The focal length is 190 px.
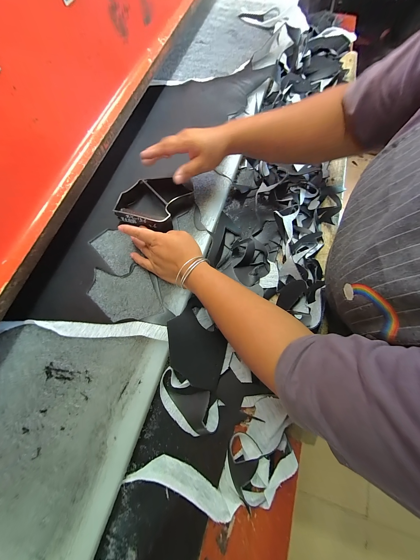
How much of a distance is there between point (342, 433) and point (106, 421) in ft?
1.00

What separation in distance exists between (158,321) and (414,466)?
0.29m

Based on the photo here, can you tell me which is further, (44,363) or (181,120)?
(181,120)

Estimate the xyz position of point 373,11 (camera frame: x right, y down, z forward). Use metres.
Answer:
(0.919, -1.510, 1.060)

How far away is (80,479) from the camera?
255 millimetres

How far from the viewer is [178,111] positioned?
18.93 inches

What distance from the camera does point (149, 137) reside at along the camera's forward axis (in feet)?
1.50

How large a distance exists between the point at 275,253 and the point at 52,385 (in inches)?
17.38

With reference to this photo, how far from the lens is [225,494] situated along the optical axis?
0.847 ft

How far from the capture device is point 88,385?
0.962 ft

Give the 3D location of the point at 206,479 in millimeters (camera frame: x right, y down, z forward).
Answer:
(-5, 287, 271)

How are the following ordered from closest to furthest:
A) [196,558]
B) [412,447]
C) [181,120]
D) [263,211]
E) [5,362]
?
1. [412,447]
2. [196,558]
3. [5,362]
4. [263,211]
5. [181,120]

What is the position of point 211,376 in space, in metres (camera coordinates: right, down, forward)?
(0.003, 0.162, 0.316)

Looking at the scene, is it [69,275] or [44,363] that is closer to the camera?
[44,363]

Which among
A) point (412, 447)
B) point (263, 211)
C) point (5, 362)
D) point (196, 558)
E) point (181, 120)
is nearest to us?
point (412, 447)

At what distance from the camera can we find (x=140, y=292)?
0.34m

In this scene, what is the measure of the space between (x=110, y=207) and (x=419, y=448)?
0.51 m

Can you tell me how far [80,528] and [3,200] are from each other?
440 millimetres

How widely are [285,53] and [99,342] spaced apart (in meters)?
0.85

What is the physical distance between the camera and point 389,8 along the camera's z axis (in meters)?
1.03

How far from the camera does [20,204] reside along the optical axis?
0.915ft

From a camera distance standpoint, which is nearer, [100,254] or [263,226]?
[100,254]

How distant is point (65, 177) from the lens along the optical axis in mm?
327
